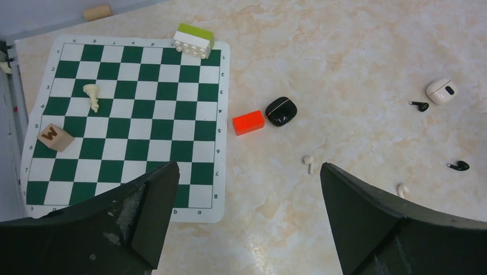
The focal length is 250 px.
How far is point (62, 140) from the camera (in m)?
0.395
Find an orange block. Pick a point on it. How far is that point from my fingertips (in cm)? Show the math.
Where the fingertips would meet: pixel (247, 169), depth ≈ 14.9 cm
Orange block: pixel (249, 122), depth ≈ 41.7 cm
Ahead = object depth - fingertip depth = 41.7 - 14.9 = 26.8 cm
Right of the fingertips ≈ 0.3 cm
Down from the fingertips ≈ -4.4 cm
Total distance = sqrt(ahead^2 + right^2 + down^2) = sqrt(26.8^2 + 0.3^2 + (-4.4)^2) = 27.2 cm
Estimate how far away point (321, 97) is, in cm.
46.6
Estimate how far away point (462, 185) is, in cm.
43.0
